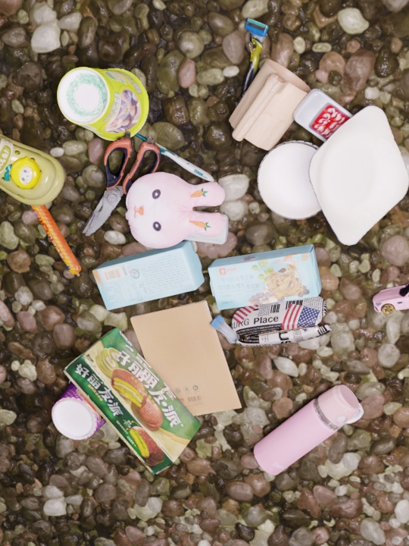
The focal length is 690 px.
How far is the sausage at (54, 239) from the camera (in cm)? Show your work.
Edge pixels: (37, 205), (78, 275)
Real size: about 13.8 cm
Size in the image = sqrt((78 - 37)^2 + (275 - 205)^2) = 81 px
Depth = focal length * real size / size in the image = 690 * 13.8 / 81 = 117.6 cm
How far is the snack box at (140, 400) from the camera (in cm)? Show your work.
Edge pixels: (89, 348), (180, 454)
Real size: about 24.1 cm
Size in the image = sqrt((180 - 89)^2 + (454 - 348)^2) = 140 px
Depth = focal length * real size / size in the image = 690 * 24.1 / 140 = 118.8 cm
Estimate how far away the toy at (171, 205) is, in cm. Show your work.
Edge pixels: (125, 216), (226, 216)
Real size: about 16.0 cm
Size in the image = 226 - 125 = 101 px
Depth = focal length * real size / size in the image = 690 * 16.0 / 101 = 109.3 cm
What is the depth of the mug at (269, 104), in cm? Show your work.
Edge pixels: (285, 67), (240, 141)
Real size: about 12.5 cm
Size in the image = sqrt((285 - 240)^2 + (141 - 67)^2) = 87 px
Depth = focal length * real size / size in the image = 690 * 12.5 / 87 = 99.1 cm
